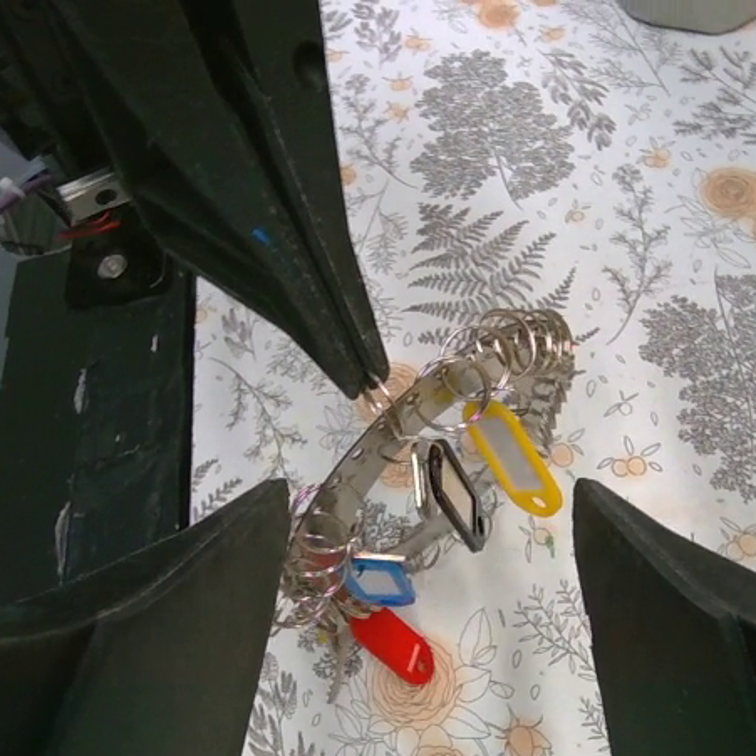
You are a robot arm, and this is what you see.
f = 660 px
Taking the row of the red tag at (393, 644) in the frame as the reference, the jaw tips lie above it.
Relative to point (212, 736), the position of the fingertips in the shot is higher.
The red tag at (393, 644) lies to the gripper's left.
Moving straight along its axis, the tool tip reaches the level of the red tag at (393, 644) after 2 centimeters.
